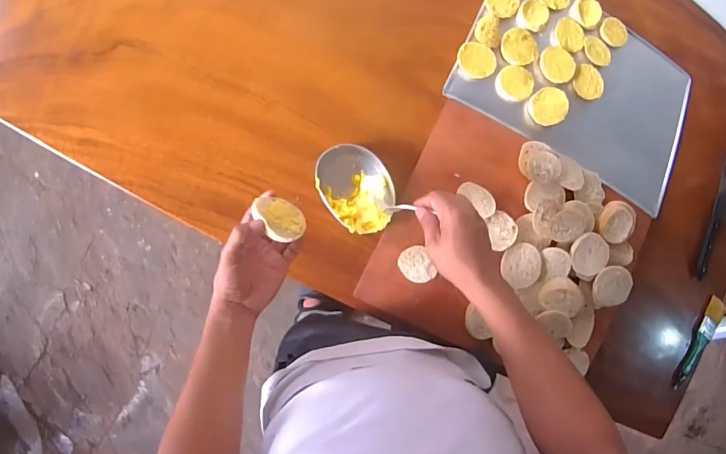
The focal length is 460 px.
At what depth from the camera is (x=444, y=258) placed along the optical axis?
52.2 centimetres

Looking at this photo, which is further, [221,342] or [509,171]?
[509,171]

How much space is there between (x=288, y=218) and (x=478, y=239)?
0.22 m

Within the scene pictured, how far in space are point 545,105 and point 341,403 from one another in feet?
1.86

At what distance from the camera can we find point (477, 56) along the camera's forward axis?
705mm

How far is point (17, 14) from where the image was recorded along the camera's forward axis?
0.67 m

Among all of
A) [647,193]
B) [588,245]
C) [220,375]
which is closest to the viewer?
[220,375]

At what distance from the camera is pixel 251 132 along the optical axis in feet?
2.30

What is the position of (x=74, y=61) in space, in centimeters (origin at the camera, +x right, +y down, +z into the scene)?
(-53.4, -31.3, 68.9)

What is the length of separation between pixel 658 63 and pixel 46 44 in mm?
1195

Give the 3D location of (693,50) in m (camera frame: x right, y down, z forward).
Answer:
(0.720, -0.390, 0.748)

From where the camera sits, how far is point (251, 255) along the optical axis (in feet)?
1.77

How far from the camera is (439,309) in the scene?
0.68 meters

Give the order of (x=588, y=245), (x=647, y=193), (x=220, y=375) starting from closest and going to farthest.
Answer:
(x=220, y=375)
(x=588, y=245)
(x=647, y=193)

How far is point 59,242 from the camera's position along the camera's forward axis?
4.693 ft

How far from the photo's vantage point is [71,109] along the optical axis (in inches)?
26.88

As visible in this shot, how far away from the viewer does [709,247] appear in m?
0.71

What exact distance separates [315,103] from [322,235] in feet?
0.71

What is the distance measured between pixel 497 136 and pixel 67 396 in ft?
5.60

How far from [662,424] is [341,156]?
2.651 feet

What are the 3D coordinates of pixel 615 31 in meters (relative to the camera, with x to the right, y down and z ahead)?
(0.479, -0.374, 0.716)

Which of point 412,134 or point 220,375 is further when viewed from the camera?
point 412,134
